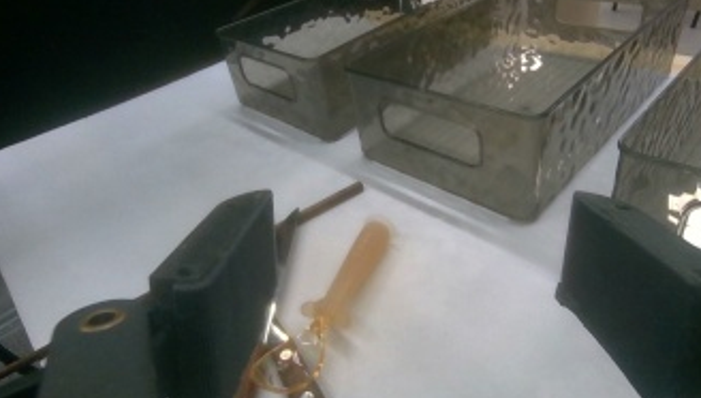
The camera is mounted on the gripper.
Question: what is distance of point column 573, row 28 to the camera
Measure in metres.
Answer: Point column 573, row 28 sits about 0.448 metres away.

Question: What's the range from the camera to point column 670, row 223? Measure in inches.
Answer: I'd say 8.0 inches.

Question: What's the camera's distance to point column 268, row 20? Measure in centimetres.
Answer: Looks like 48.5 centimetres.

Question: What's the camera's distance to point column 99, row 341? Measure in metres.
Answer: About 0.063 metres from the camera.

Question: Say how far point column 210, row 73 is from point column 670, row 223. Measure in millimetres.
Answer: About 516 millimetres apart.

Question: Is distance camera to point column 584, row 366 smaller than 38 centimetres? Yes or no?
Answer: yes

